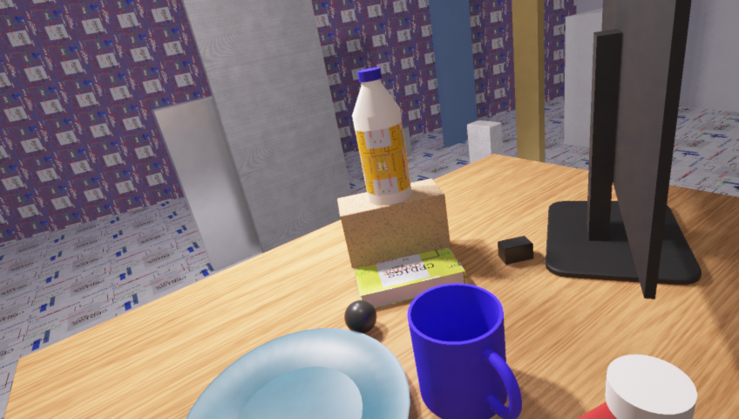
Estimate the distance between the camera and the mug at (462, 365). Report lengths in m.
0.342
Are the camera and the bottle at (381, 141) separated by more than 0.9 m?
No.
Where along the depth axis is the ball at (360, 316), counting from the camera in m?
0.484
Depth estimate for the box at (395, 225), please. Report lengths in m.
0.582
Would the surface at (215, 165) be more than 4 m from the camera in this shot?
No.
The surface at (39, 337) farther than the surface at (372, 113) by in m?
1.444
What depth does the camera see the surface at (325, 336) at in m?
0.489
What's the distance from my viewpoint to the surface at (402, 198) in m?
0.573
